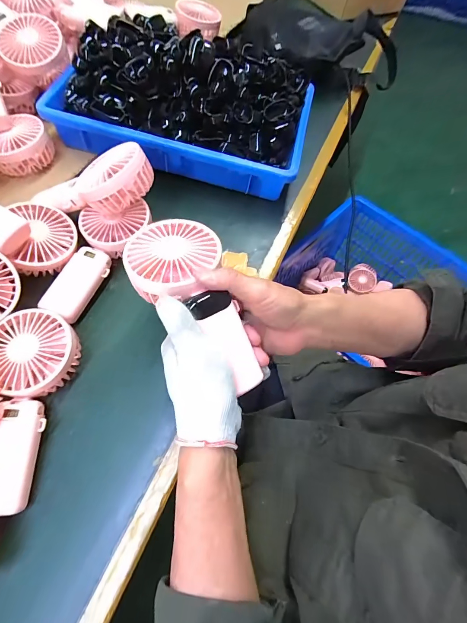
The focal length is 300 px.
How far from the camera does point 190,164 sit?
42.8 centimetres

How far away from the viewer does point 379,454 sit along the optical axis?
0.869 feet

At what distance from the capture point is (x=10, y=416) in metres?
0.280

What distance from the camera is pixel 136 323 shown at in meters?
0.368

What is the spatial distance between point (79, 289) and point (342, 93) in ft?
2.130

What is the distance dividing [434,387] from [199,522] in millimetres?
209

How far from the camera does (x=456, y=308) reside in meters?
0.320

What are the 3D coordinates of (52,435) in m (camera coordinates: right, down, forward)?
(-0.183, 0.125, 0.305)

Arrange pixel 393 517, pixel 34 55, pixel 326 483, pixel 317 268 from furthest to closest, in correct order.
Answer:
pixel 317 268 → pixel 34 55 → pixel 326 483 → pixel 393 517

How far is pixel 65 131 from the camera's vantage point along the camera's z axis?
42.5 cm

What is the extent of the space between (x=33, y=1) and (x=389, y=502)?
2.470 feet

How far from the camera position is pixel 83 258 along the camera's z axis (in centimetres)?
36.4

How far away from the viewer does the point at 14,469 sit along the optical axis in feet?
0.882

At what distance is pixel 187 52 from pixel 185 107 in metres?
0.085

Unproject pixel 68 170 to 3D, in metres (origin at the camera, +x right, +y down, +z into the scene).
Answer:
(-0.243, -0.207, 0.444)

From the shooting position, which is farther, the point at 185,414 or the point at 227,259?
the point at 227,259

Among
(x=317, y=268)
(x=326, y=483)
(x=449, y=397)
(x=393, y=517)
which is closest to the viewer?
(x=393, y=517)

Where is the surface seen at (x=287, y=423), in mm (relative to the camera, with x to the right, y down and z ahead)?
(64, 131, 360)

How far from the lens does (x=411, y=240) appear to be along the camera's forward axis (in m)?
0.918

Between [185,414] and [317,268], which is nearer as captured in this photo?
[185,414]

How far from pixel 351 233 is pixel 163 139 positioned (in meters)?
0.806

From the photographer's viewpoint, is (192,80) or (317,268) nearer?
(192,80)

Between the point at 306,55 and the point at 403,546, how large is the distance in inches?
28.85
